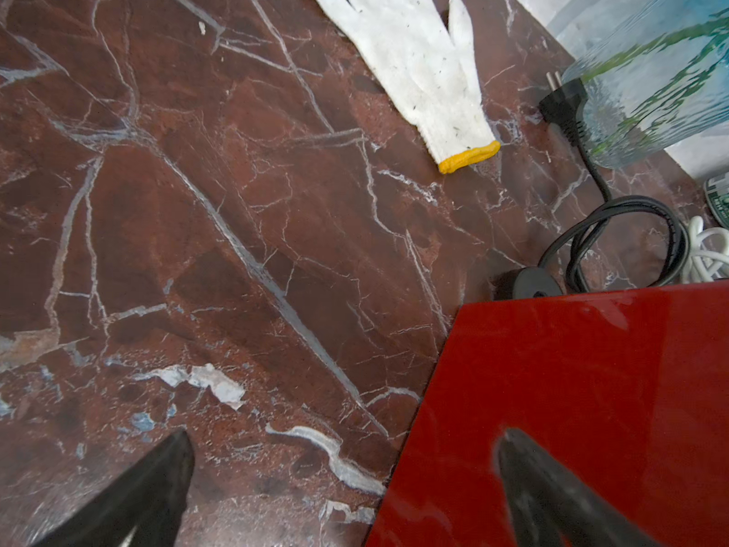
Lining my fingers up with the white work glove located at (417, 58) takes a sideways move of 6.2 centimetres right.
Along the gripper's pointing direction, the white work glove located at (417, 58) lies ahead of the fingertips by 24.4 centimetres.
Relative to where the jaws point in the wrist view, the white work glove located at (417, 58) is 12.2 centimetres up.
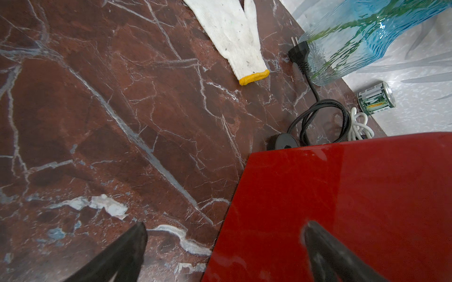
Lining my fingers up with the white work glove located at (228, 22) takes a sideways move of 0.6 centimetres right.
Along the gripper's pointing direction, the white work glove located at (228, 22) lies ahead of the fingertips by 24.4 centimetres.
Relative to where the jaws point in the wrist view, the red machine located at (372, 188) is 0.8 centimetres up.
